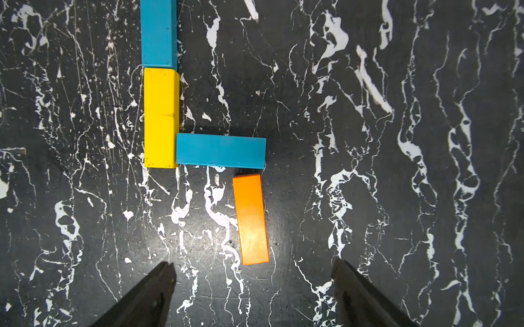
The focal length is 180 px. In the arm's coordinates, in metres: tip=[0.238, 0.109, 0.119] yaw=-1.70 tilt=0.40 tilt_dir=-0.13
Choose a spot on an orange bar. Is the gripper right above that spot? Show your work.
Orange bar: at (251, 220)
Where the gripper would land: (255, 211)
Gap right in the picture ≈ -0.004 m
Gap up in the picture ≈ -0.009 m
Picture right, in the arm's axes = (cos(yaw), sin(yaw)) = (cos(-1.70), sin(-1.70)) = (-0.129, -0.992)
Picture up, in the arm's axes = (-sin(yaw), cos(yaw)) = (0.992, -0.129)
Move = gap right × picture right + gap up × picture up = -0.004 × (-0.129, -0.992) + (-0.009) × (0.992, -0.129) = (-0.008, 0.005) m
New position = tip + move = (0.238, 0.109) + (-0.008, 0.005) = (0.230, 0.114) m
Distance to move = √((-0.008)² + 0.005²) = 0.009 m
Lined up (within 0.02 m)? 0.009 < 0.02, so yes
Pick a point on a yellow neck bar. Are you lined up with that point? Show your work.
Yellow neck bar: at (161, 117)
Where the gripper would land: (255, 211)
Gap right in the picture ≈ -0.093 m
Gap up in the picture ≈ 0.089 m
Picture right, in the arm's axes = (cos(yaw), sin(yaw)) = (cos(-1.70), sin(-1.70)) = (-0.129, -0.992)
Picture up, in the arm's axes = (-sin(yaw), cos(yaw)) = (0.992, -0.129)
Move = gap right × picture right + gap up × picture up = -0.093 × (-0.129, -0.992) + 0.089 × (0.992, -0.129) = (0.100, 0.081) m
New position = tip + move = (0.238, 0.109) + (0.100, 0.081) = (0.338, 0.190) m
Distance to move = √(0.100² + 0.081²) = 0.129 m
Lined up (within 0.02 m)? 0.129 ≥ 0.02, so no
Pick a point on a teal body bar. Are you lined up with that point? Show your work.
Teal body bar: at (221, 151)
Where the gripper would land: (255, 211)
Gap right in the picture ≈ -0.035 m
Gap up in the picture ≈ 0.058 m
Picture right, in the arm's axes = (cos(yaw), sin(yaw)) = (cos(-1.70), sin(-1.70)) = (-0.129, -0.992)
Picture up, in the arm's axes = (-sin(yaw), cos(yaw)) = (0.992, -0.129)
Move = gap right × picture right + gap up × picture up = -0.035 × (-0.129, -0.992) + 0.058 × (0.992, -0.129) = (0.062, 0.027) m
New position = tip + move = (0.238, 0.109) + (0.062, 0.027) = (0.300, 0.136) m
Distance to move = √(0.062² + 0.027²) = 0.068 m
Lined up (within 0.02 m)? 0.068 ≥ 0.02, so no
